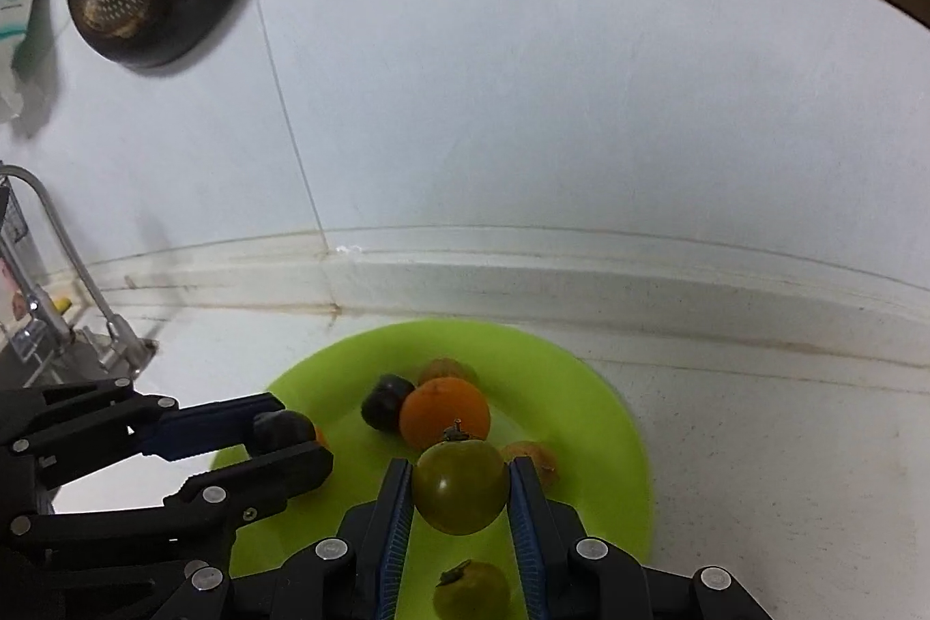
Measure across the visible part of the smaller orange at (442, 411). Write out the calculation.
Actual size ~ 4.1 cm
Opposite edges: (399, 420), (487, 403)
Apparent size = sqrt((487 - 399)**2 + (420 - 403)**2) = 90 px
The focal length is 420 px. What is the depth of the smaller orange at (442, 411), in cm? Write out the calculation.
Distance from the camera = focal length * actual size / apparent size = 420 * 4.1 / 90 = 19.1 cm
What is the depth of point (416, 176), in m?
0.24
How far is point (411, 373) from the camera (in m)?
0.24
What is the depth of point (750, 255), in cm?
20.7
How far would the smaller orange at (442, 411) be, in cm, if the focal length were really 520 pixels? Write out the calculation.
Distance from the camera = focal length * actual size / apparent size = 520 * 4.1 / 90 = 23.7 cm
